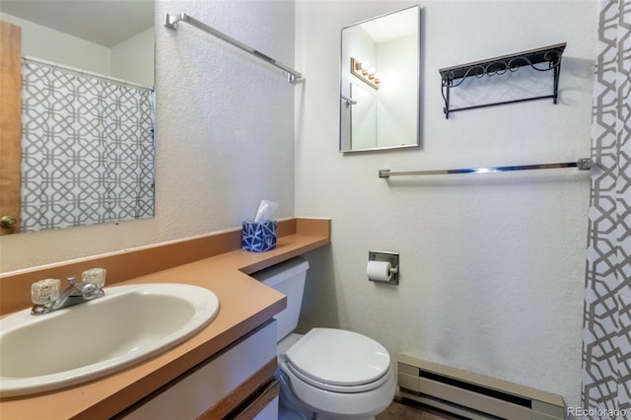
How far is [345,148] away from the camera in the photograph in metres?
1.59

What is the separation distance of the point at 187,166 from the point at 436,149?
109 cm

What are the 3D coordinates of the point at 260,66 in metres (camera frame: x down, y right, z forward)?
(-0.73, -0.28, 1.50)

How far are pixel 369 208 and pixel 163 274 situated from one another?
989 mm

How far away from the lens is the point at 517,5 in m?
1.21

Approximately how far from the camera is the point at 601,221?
1.07 meters

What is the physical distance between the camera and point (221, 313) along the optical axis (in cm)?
72

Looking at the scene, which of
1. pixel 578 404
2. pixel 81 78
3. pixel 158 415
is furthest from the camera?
pixel 578 404

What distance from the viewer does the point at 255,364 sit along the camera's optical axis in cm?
75

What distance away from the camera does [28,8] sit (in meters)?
0.76

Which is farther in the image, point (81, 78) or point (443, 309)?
point (443, 309)

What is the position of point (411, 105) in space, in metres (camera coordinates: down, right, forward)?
(-0.50, 0.46, 1.42)

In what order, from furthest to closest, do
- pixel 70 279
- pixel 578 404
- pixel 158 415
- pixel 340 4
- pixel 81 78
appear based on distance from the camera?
pixel 340 4, pixel 578 404, pixel 81 78, pixel 70 279, pixel 158 415

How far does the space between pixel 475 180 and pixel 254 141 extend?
1045 mm

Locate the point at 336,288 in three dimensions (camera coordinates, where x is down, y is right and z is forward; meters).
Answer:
(0.44, 0.12, 1.65)

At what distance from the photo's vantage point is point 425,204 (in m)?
1.40

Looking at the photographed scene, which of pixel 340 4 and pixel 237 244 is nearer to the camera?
pixel 237 244

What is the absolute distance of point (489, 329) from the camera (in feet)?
4.24

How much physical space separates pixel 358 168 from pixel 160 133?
0.94 metres

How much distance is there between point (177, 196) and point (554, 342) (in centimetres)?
160

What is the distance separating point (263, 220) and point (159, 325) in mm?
639

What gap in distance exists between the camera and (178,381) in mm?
561

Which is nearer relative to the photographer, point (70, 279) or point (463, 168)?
point (70, 279)
